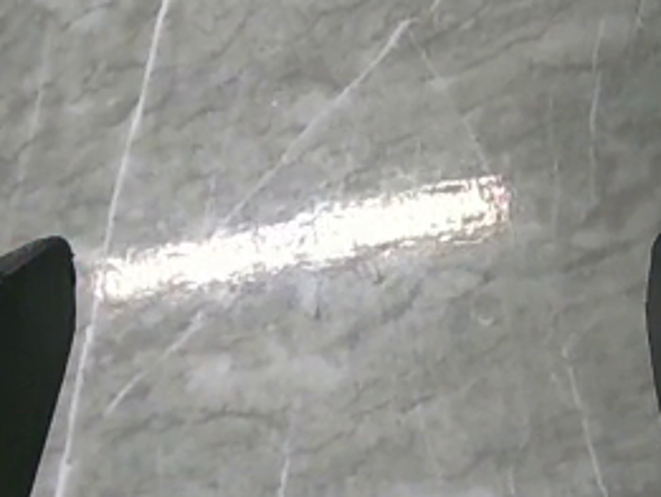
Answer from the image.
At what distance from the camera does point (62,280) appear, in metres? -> About 0.149 metres
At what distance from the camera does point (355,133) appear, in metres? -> About 0.287 metres
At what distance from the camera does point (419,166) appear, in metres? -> About 0.278 metres
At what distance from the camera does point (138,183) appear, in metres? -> About 0.317 metres
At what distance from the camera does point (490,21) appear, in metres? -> About 0.271 metres
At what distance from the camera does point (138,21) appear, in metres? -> About 0.320 metres
